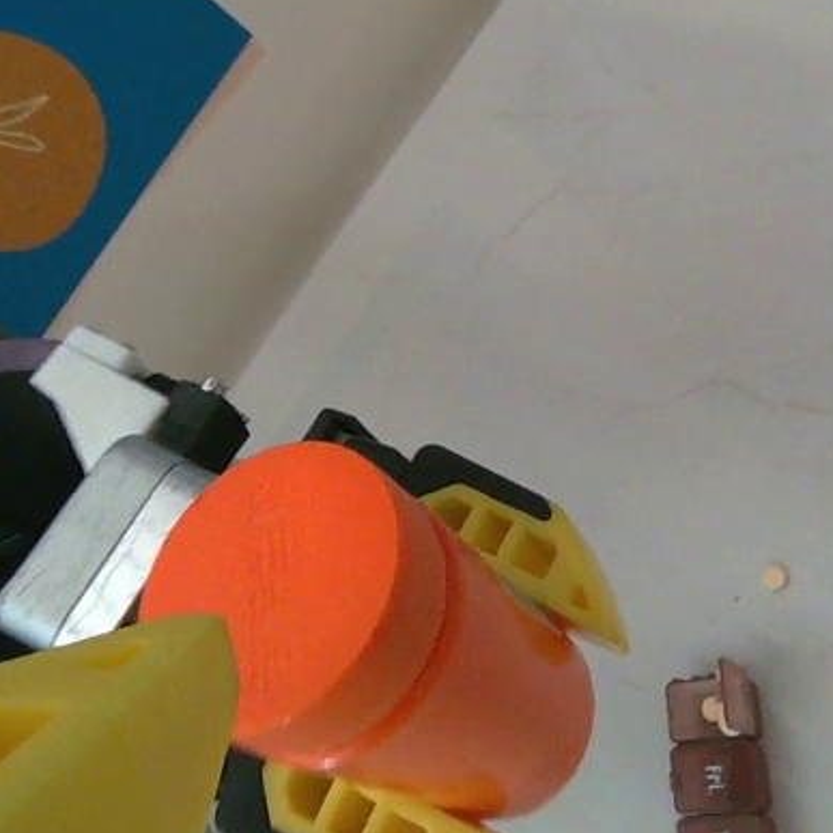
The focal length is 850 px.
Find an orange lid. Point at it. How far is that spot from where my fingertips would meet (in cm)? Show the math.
Where the fingertips would meet: pixel (556, 657), depth ≈ 9.4 cm
Orange lid: pixel (302, 547), depth ≈ 13.3 cm
Ahead = object depth − fingertip depth = 13.3 − 9.4 = 3.9 cm
Right of the fingertips ≈ -4.0 cm
Down from the fingertips ≈ -0.3 cm
Distance = √(ahead² + right² + down²) = √(3.9² + (-4.0)² + (-0.3)²) = 5.6 cm
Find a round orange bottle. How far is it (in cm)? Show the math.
Position in the image: (392, 668)
Edges: (278, 758), (466, 545)
Apparent size = √((466 − 278)² + (758 − 545)²) = 284 px
True size ≈ 4.5 cm
Depth = focal length × true size / apparent size = 850 × 4.5 / 284 = 13.5 cm
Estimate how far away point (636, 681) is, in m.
0.42
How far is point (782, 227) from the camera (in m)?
0.49
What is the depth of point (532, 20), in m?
0.72
